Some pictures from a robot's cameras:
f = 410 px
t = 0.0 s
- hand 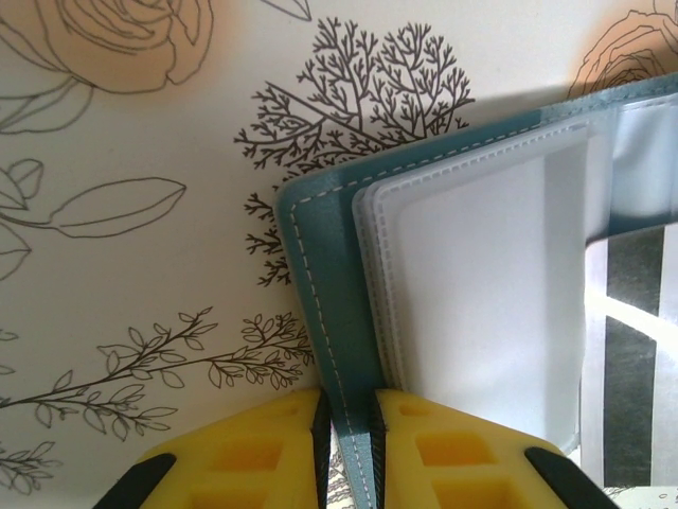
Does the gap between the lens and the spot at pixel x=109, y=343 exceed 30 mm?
Yes.

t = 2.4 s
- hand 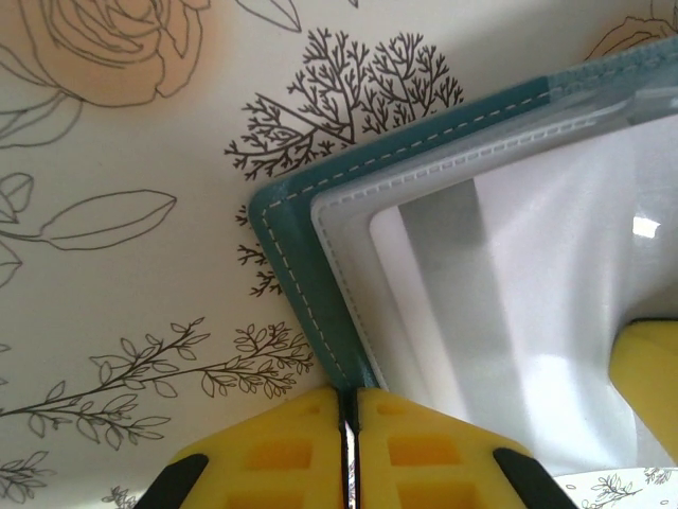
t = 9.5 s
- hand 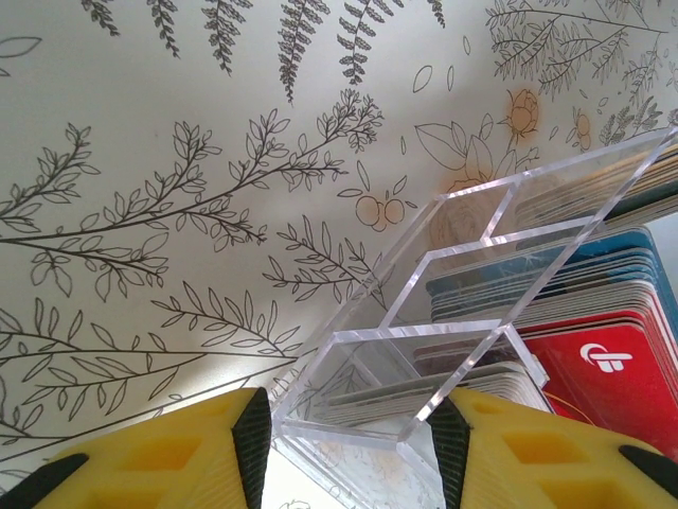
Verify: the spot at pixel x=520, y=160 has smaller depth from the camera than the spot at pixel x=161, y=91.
No.

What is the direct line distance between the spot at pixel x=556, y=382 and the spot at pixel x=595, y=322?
21 mm.

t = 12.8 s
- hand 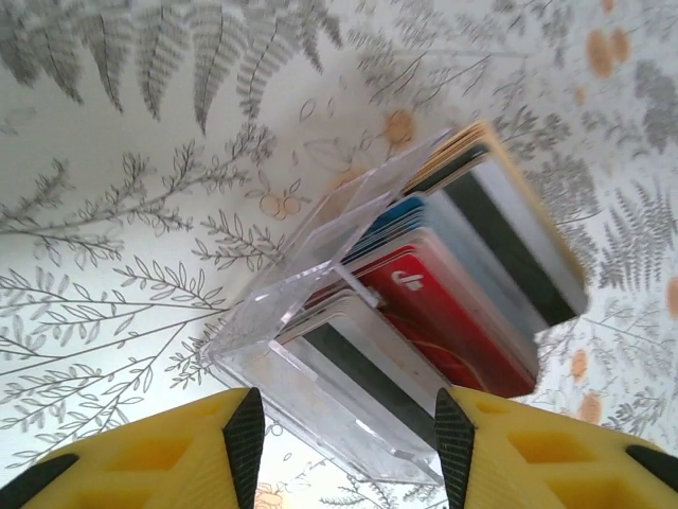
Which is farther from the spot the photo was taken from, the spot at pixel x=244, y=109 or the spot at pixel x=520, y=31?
The spot at pixel x=520, y=31.

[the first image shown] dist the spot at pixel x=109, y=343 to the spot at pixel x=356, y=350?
46 mm.

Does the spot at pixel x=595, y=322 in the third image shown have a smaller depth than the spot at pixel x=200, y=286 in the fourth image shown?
Yes.

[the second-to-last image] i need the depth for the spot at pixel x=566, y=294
98 mm.

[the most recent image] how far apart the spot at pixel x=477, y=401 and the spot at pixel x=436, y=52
220 mm.

